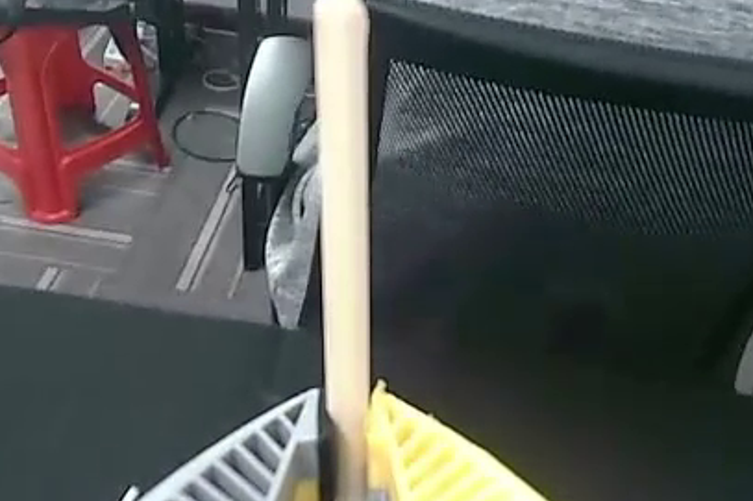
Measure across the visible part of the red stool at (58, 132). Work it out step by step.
True span ≈ 35.7 cm
Opposite edges: (44, 24), (70, 218)
Span in the image = √((70 − 44)² + (218 − 24)²) = 196 px
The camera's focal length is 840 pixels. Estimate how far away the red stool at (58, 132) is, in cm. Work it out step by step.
Distance = focal length × true span ÷ span in the image = 840 × 35.7 ÷ 196 = 153.0 cm
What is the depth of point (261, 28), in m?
1.364
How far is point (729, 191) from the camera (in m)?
0.591
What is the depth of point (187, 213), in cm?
165.2
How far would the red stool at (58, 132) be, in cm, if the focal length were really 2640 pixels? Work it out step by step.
Distance = focal length × true span ÷ span in the image = 2640 × 35.7 ÷ 196 = 480.9 cm
